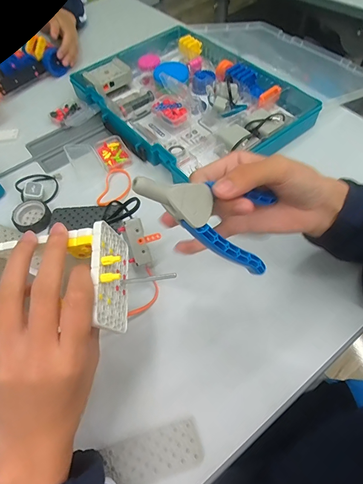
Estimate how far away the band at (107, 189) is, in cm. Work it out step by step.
Edge pixels: (120, 168), (105, 205)
Actual size ≈ 6.0 cm
Apparent size = √((120 − 105)² + (205 − 168)²) = 40 px
Focal length ≈ 320 px
Depth = focal length × actual size ÷ apparent size = 320 × 6.0 ÷ 40 = 48.0 cm
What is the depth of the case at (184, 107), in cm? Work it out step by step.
Edge pixels: (70, 75), (321, 109)
Actual size ≈ 42.7 cm
Apparent size = √((321 − 70)² + (109 − 75)²) = 253 px
Depth = focal length × actual size ÷ apparent size = 320 × 42.7 ÷ 253 = 54.0 cm
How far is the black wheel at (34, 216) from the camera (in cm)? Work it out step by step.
Edge pixels: (11, 217), (51, 216)
Actual size ≈ 5.5 cm
Apparent size = √((51 − 11)² + (217 − 216)²) = 40 px
Depth = focal length × actual size ÷ apparent size = 320 × 5.5 ÷ 40 = 44.0 cm
